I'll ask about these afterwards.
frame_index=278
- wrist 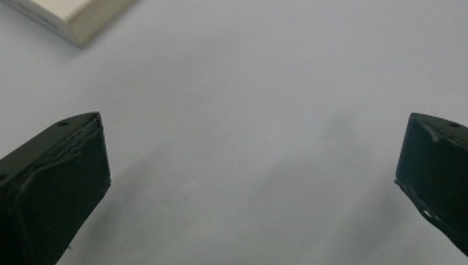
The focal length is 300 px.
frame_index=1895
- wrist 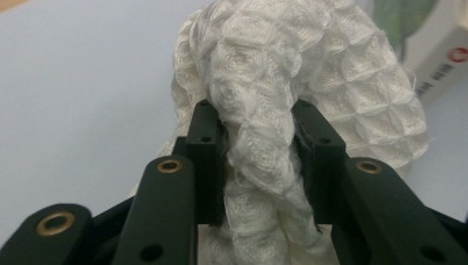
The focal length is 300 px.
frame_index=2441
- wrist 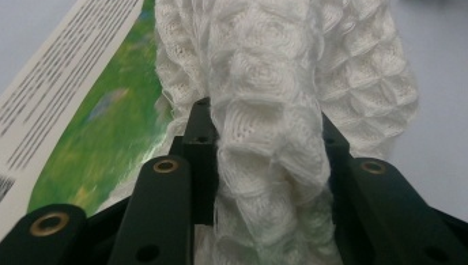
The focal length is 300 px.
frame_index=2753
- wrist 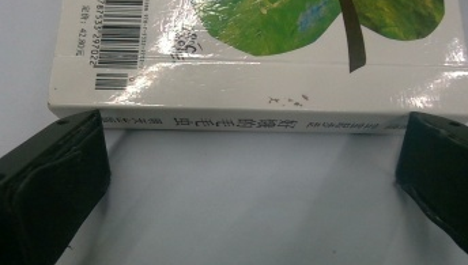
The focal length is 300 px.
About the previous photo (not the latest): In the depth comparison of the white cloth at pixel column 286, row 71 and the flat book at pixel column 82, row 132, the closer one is the white cloth.
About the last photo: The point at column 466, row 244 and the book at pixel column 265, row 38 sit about 7.0 cm from each other.
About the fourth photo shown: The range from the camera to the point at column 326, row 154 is 10.0 cm.
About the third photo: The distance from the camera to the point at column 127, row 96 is 11.9 cm.
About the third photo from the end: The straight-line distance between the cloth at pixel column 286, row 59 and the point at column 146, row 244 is 6.7 cm.
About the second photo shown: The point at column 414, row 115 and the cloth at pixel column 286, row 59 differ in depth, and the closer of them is the cloth at pixel column 286, row 59.
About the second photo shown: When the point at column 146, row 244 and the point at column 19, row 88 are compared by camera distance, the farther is the point at column 19, row 88.
